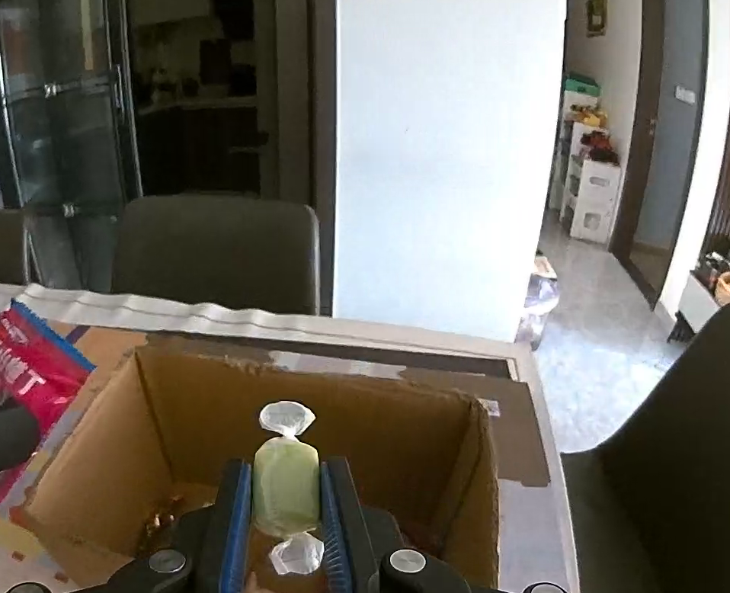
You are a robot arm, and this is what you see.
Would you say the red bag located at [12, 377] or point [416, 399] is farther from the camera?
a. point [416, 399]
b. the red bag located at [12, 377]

a.

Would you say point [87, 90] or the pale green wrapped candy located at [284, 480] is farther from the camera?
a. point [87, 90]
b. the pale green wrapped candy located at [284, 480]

a.

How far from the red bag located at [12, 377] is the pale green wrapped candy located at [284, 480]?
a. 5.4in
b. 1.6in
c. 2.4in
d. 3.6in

d.

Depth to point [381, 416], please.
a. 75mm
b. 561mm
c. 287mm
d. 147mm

c.

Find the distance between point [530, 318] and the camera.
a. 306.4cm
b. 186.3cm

b.

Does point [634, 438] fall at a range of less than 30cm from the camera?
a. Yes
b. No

b.

